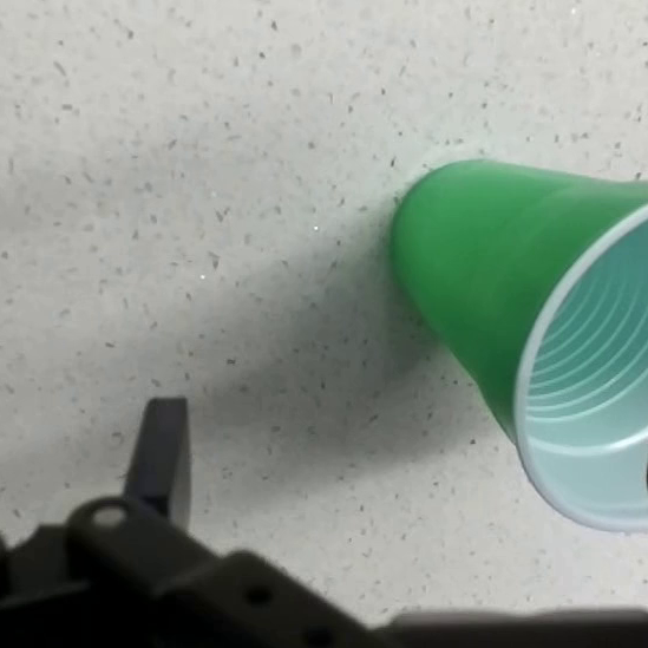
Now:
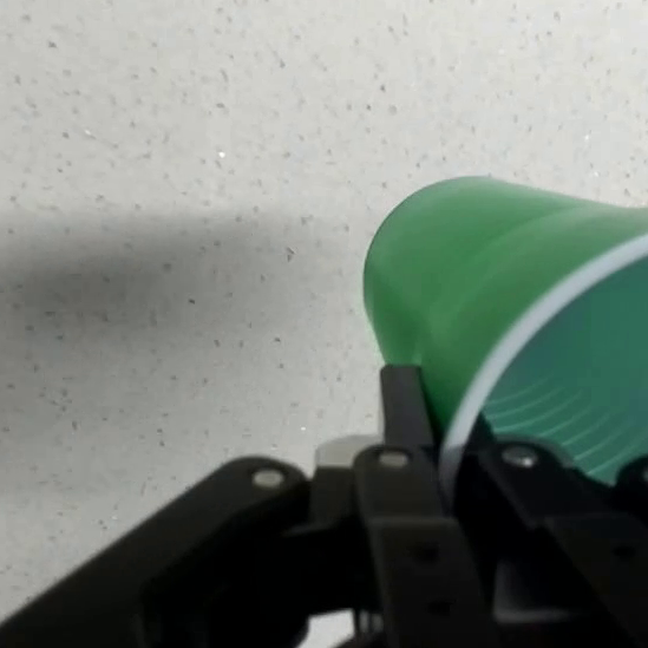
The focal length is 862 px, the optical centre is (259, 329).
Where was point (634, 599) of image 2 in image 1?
on the gripper
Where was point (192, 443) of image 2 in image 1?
hidden
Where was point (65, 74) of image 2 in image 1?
out of view
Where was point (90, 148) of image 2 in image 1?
out of view
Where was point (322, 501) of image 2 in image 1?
on the gripper
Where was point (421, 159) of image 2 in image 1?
[352, 100]
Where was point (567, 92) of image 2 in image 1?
out of view
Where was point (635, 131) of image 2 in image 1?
out of view
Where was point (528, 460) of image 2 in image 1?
on the gripper
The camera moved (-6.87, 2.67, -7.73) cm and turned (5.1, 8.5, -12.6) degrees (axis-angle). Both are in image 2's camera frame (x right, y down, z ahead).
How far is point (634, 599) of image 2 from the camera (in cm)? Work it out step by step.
In image 1: it moves with the camera, so can't triangulate
Depth by eye ~ 8.9 cm
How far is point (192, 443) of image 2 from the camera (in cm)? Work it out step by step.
In image 1: hidden, so can't triangulate
Depth by eye ~ 38.5 cm
